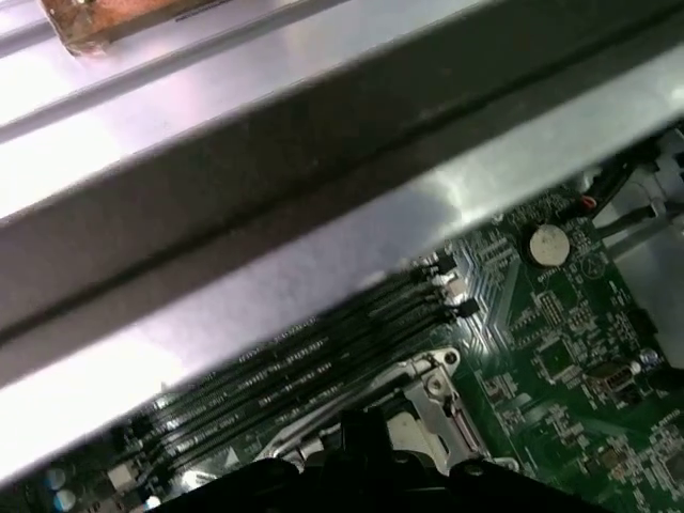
Question: Is the spot at (x=202, y=50) less than 30 cm from the camera? True or false?
Answer: True.

Question: Give the depth of the spot at (x=252, y=403) relative to the camera. I need it in centimeters. No need to be exact. Just the number.
Answer: 18

Question: Give me the range from the camera to the spot at (x=152, y=301). I need it in centimeters. No need to be exact. Just the number.
Answer: 4

Question: What's the distance to the spot at (x=584, y=273) from the camera position in centimeters? No need to be exact. Just the number.
Answer: 20

Question: How far into the scene is the spot at (x=274, y=360), counting from the camera in centimeters? No need to be exact. Just the number.
Answer: 18

Question: How far off is the spot at (x=435, y=341) from whoever took this picture in centimeters? No need to be exact. Just the number.
Answer: 19

